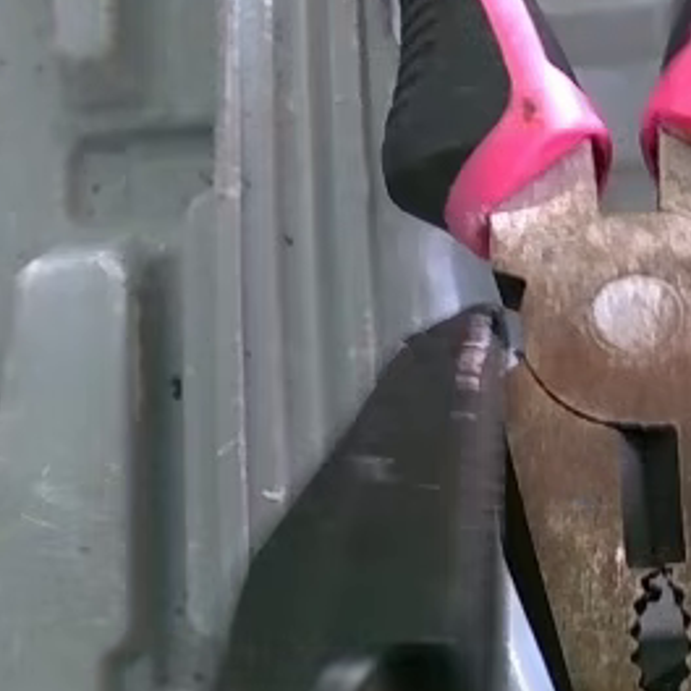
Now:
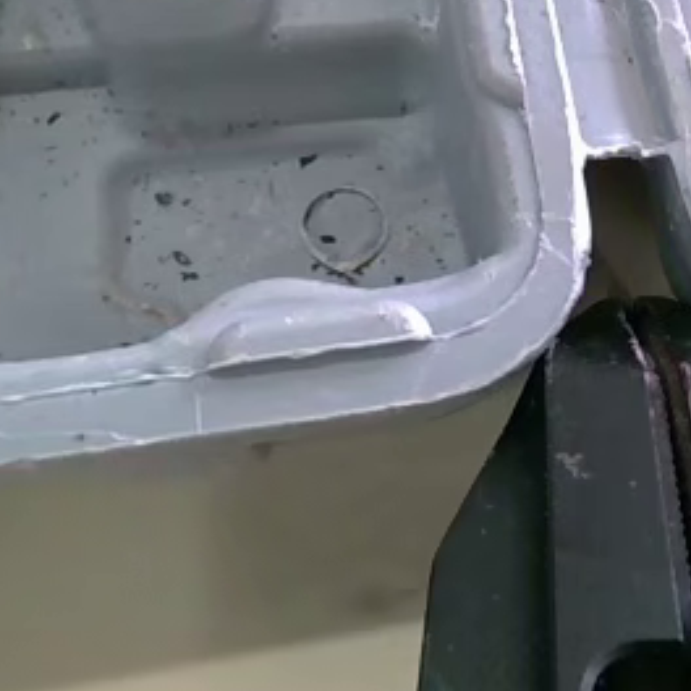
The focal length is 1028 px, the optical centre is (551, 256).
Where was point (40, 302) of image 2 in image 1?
out of view
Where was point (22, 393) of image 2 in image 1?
out of view
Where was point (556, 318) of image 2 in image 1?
out of view
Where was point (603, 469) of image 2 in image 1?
out of view
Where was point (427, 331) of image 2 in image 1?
out of view
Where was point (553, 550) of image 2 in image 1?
on the gripper
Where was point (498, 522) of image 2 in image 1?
on the gripper
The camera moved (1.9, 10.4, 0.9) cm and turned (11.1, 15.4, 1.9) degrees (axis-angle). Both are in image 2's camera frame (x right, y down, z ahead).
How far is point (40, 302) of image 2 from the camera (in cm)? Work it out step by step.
In image 1: out of view, so can't triangulate
Depth by eye ≈ 9.7 cm
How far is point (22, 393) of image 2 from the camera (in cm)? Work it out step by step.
In image 1: out of view, so can't triangulate
Depth by eye ≈ 7.1 cm
